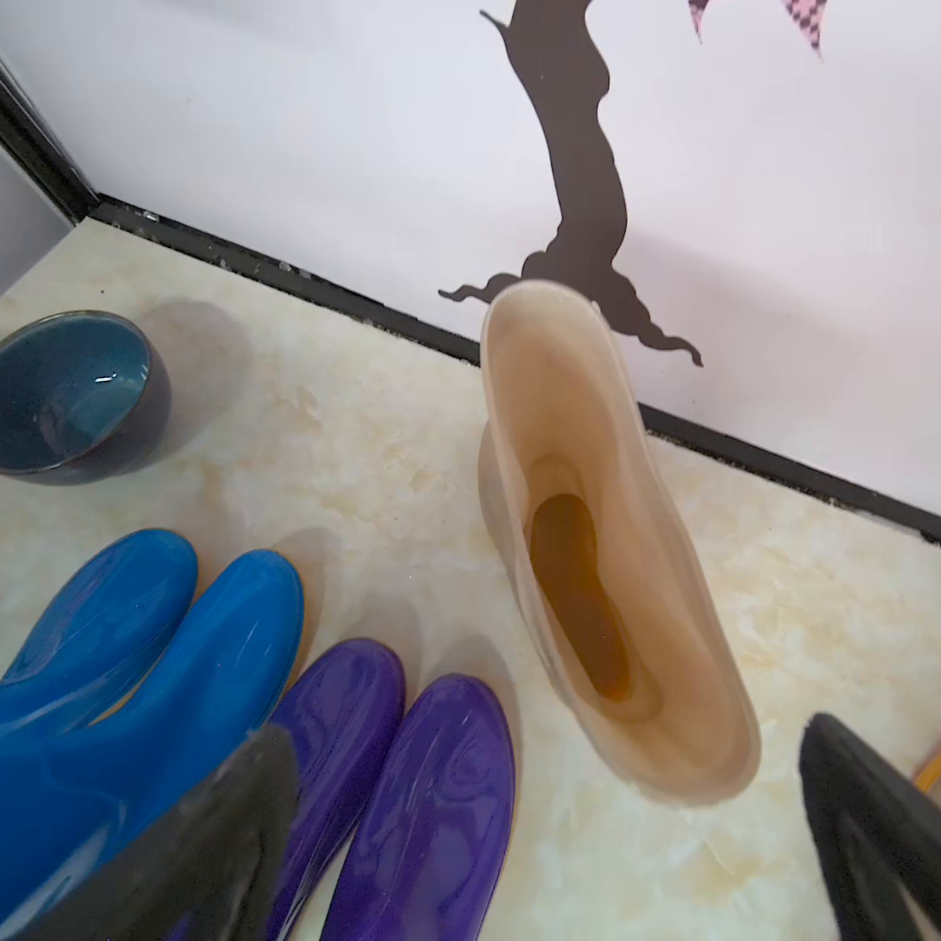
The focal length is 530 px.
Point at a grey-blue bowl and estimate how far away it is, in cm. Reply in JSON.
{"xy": [61, 403], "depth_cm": 45.5}
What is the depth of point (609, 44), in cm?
29.7
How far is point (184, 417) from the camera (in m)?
0.475
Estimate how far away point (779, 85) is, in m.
0.282
